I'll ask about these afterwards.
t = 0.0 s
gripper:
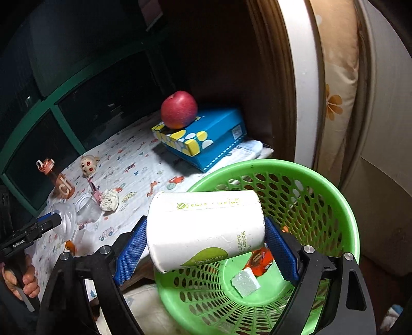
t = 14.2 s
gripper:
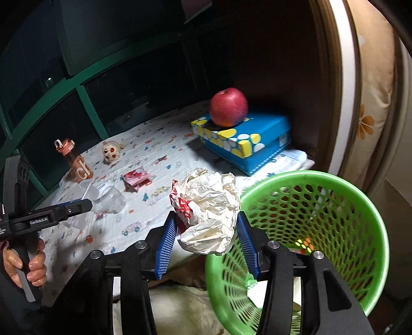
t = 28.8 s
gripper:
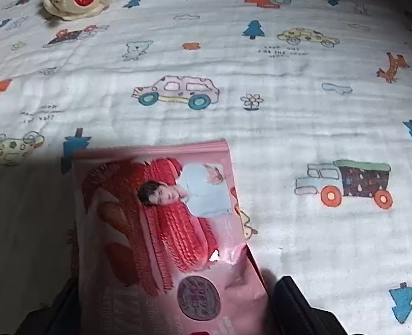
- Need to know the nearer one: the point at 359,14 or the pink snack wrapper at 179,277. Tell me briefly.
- The pink snack wrapper at 179,277, it seems.
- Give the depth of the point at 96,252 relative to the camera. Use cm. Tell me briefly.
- 10.3 cm from the camera.
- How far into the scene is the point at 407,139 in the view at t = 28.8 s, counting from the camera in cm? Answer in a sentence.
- I'd estimate 16.4 cm.
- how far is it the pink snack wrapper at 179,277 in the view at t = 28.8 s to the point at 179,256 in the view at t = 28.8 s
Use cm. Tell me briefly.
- Best guess: 1.0 cm.
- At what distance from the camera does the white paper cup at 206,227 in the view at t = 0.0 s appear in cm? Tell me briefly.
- About 10.1 cm.
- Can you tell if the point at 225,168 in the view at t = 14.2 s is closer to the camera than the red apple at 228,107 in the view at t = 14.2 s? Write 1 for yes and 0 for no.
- 0
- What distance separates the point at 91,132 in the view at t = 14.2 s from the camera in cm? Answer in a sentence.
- I'd say 67.6 cm.
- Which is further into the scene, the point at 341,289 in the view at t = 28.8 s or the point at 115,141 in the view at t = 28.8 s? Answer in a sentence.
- The point at 115,141 in the view at t = 28.8 s is the more distant one.
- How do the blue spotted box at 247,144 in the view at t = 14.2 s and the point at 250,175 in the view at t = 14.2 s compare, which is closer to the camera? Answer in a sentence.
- Pretty sure it's the blue spotted box at 247,144 in the view at t = 14.2 s.
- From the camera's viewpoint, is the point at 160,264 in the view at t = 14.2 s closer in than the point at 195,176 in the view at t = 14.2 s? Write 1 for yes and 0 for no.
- 1
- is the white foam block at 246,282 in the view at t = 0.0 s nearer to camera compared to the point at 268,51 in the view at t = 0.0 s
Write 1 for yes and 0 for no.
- 0
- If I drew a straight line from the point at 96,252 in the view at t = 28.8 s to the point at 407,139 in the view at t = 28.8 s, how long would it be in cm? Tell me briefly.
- About 18.1 cm.
